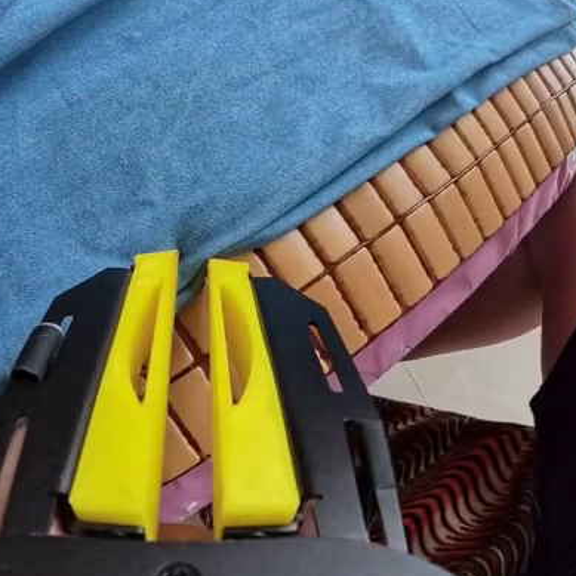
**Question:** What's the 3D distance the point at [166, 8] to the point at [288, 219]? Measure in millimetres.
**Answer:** 124 mm

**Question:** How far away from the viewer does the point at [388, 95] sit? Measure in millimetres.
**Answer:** 201 mm

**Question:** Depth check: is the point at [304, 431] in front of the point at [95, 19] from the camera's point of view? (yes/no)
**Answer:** yes

